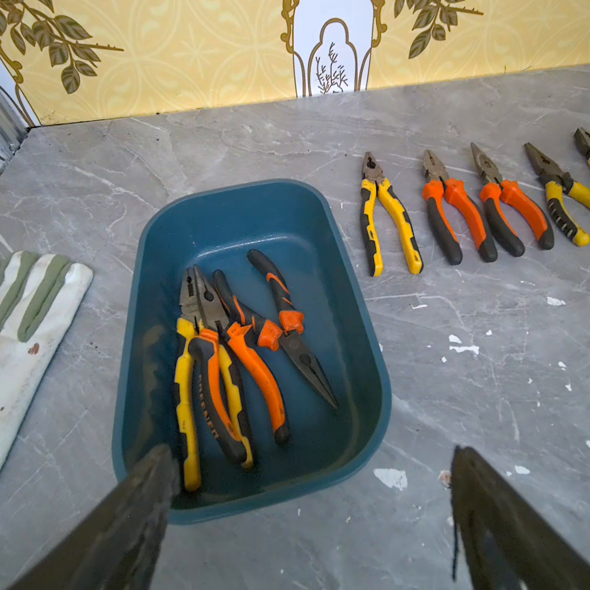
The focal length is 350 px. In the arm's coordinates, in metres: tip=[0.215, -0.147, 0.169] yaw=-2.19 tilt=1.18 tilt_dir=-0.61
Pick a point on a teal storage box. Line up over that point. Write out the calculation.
Teal storage box: pixel (237, 194)
Where the gripper would land: (314, 532)
Gap right in the image ≈ -0.068 m
Gap up in the image ≈ 0.238 m
Image right, in the arm's axes = (cos(yaw), sin(yaw)) = (cos(-2.19), sin(-2.19)) = (-0.580, -0.814)
Image up, in the arm's axes = (-sin(yaw), cos(yaw)) = (0.814, -0.580)
Move = gap right × image right + gap up × image up = -0.068 × (-0.580, -0.814) + 0.238 × (0.814, -0.580) = (0.233, -0.083) m
New position = tip + move = (0.215, -0.147) + (0.233, -0.083) = (0.448, -0.230) m
Length of the move = √(0.233² + (-0.083)²) = 0.247 m
Lined up before moving (within 0.02 m)? 0.247 ≥ 0.02, so no
